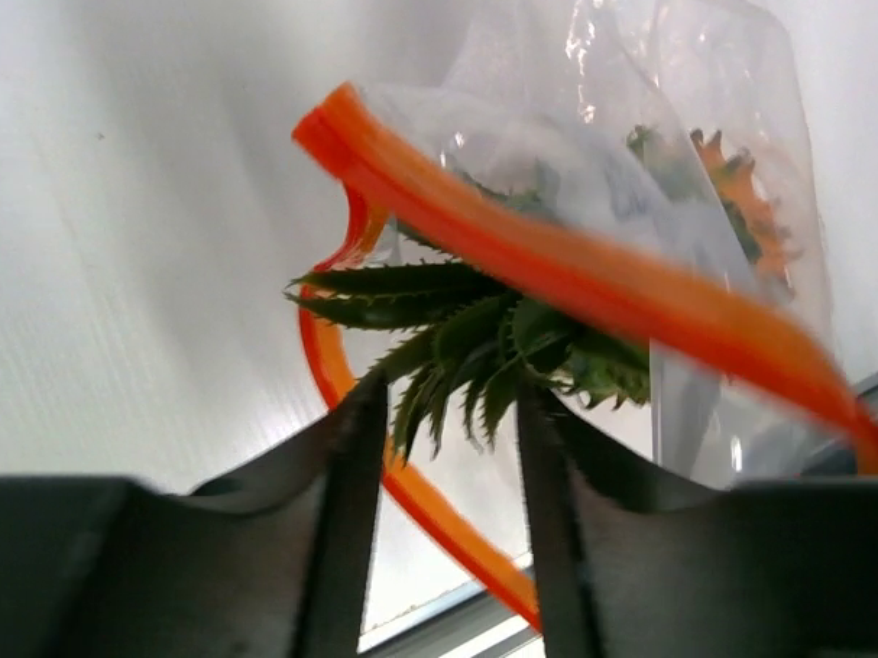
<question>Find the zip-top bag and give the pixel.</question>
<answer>(684, 110)</answer>
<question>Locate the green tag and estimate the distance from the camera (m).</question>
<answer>I don't see a green tag.</answer>
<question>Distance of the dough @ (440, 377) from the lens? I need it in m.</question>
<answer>I don't see the dough anywhere in the frame.</answer>
